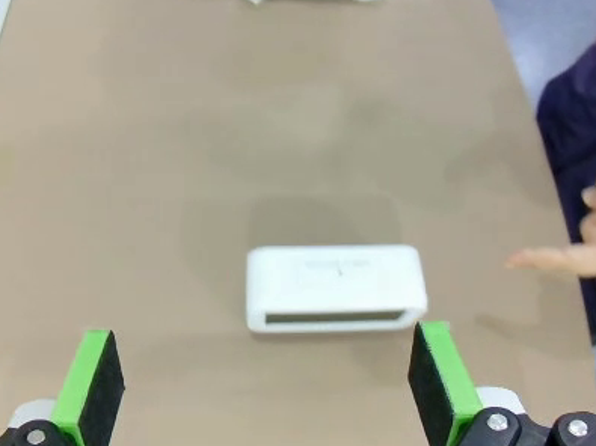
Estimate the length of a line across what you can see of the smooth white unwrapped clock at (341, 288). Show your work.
Physical size ≈ 13.2 cm
Endpoints: (246, 290), (424, 288)
Apparent size = √((424 − 246)² + (290 − 288)²) = 178 px
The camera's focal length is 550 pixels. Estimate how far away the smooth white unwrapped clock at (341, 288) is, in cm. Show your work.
Distance = focal length × physical size ÷ apparent size = 550 × 13.2 ÷ 178 = 40.8 cm
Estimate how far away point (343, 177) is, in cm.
51.0
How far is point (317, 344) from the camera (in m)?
0.44
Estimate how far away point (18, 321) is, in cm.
44.1
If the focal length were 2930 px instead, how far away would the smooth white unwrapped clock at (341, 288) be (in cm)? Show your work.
Distance = focal length × physical size ÷ apparent size = 2930 × 13.2 ÷ 178 = 217.3 cm
